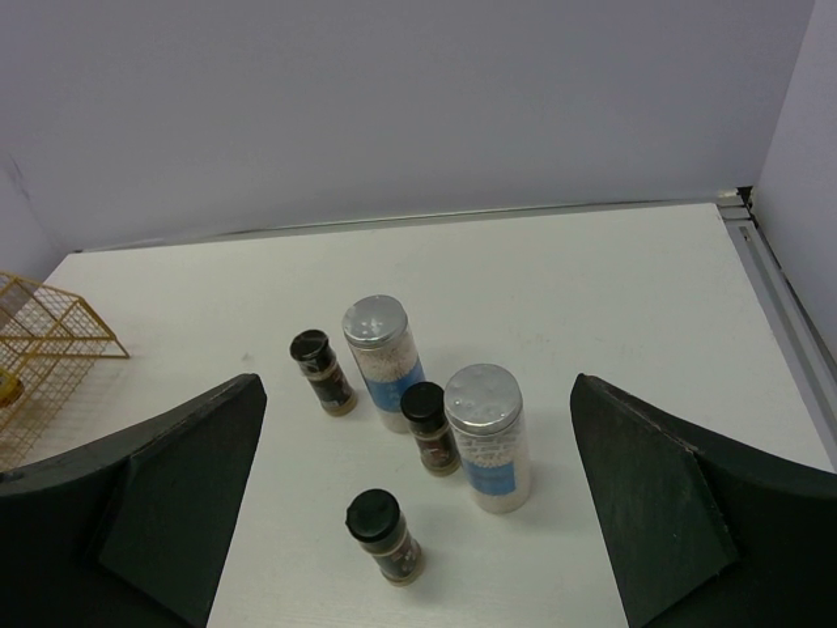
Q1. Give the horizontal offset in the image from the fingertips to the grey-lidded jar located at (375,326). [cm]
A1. 3.5 to the left

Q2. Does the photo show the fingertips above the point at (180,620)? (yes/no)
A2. Yes.

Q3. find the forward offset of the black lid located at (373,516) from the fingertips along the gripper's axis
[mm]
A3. 52

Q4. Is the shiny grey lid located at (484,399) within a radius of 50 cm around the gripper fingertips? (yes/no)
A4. Yes.

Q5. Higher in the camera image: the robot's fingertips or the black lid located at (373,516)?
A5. The robot's fingertips.

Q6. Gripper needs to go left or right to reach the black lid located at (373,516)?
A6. left

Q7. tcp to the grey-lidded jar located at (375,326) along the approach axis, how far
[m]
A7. 0.204

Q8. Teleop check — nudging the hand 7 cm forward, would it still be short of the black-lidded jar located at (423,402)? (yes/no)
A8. Yes.

